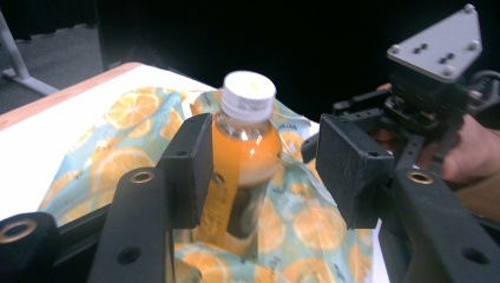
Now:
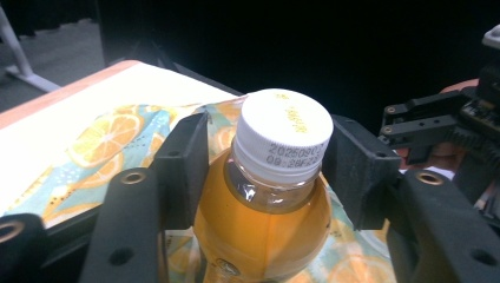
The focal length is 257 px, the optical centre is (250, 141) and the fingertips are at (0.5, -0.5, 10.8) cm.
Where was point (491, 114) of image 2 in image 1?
[403, 107]
